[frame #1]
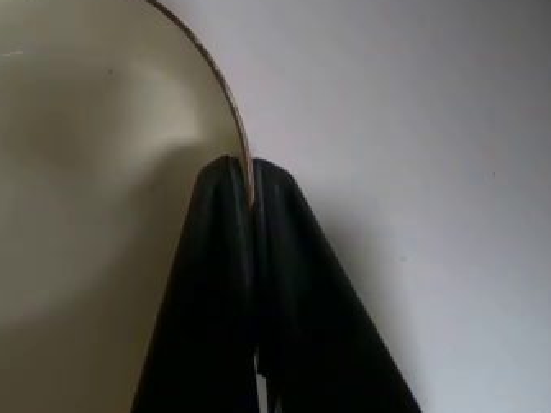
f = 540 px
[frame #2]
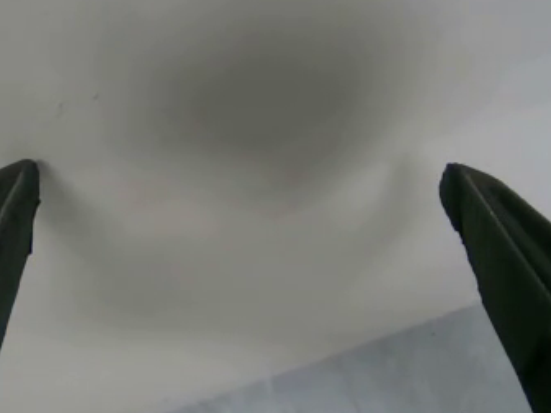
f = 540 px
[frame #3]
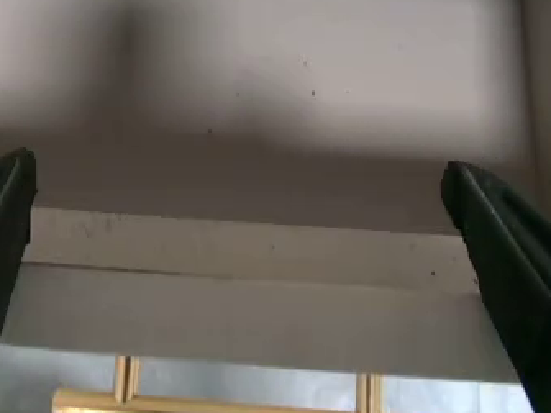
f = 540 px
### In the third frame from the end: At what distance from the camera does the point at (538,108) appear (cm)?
16.6

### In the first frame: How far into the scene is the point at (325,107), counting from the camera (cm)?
17.0

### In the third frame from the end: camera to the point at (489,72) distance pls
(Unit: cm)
17.0

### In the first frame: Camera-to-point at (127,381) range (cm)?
15.1

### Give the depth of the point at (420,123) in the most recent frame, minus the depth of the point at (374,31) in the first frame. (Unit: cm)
24.7

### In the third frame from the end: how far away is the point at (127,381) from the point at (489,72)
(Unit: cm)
14.1

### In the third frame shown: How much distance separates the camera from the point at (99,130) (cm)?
38.7

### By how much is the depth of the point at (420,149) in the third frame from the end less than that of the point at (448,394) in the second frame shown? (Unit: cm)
51.1

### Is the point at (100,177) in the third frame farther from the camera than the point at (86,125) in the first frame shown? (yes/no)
Yes.

